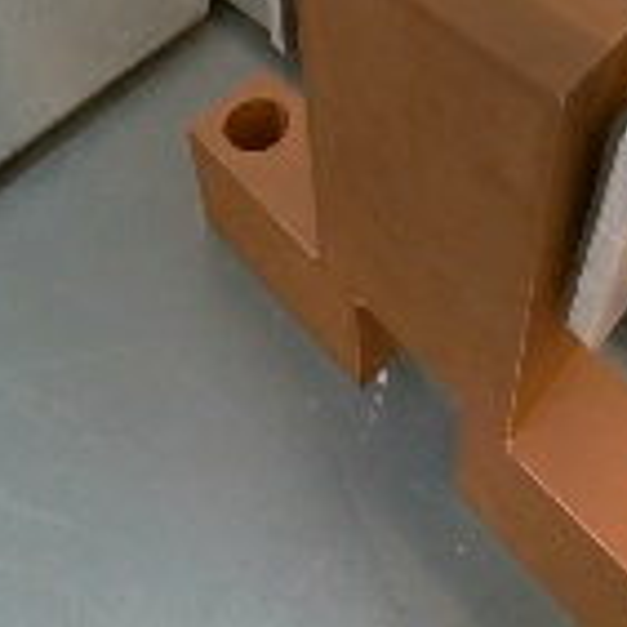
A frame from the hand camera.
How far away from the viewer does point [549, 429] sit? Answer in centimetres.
I'd estimate 14.9 centimetres.
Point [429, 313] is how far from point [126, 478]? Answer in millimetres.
Around 91 millimetres.
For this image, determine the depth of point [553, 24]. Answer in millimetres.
Point [553, 24] sits about 103 millimetres away.
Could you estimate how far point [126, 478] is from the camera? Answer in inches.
I'd estimate 7.5 inches.
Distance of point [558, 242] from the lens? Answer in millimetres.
118 millimetres, roughly.
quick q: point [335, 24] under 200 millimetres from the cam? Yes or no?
yes
